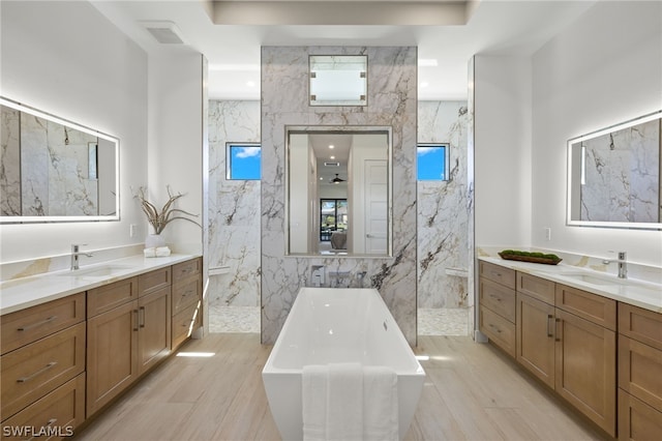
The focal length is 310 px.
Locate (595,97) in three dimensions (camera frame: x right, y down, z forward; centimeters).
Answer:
(210, -97, 250)

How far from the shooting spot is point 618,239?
7.48ft

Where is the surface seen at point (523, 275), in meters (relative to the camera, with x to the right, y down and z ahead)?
(1.56, 0.45, 2.55)

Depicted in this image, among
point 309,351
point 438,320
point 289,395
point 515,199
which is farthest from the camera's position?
point 438,320

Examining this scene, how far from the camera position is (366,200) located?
3385 mm

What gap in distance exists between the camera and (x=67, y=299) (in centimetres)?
167

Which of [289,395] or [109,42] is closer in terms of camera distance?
[289,395]

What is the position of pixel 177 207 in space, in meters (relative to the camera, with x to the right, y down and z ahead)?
(-1.61, -0.14, 3.30)

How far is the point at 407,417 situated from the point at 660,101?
2465 millimetres

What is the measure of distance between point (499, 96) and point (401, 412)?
320 cm

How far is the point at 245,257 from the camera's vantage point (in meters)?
4.52

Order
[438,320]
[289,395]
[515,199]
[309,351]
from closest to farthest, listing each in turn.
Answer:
1. [289,395]
2. [309,351]
3. [515,199]
4. [438,320]

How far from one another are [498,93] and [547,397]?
9.19 ft

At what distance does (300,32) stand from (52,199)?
7.97 feet

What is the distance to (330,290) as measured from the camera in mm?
3004

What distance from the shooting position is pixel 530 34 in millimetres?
2920

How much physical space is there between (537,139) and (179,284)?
3.79 metres

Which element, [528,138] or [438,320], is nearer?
[528,138]

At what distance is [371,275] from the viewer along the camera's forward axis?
3.21 metres

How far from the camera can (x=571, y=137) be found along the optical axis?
2746mm

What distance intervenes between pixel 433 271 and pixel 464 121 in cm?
219

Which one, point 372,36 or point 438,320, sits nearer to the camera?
point 372,36

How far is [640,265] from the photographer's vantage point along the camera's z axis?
2.08 meters
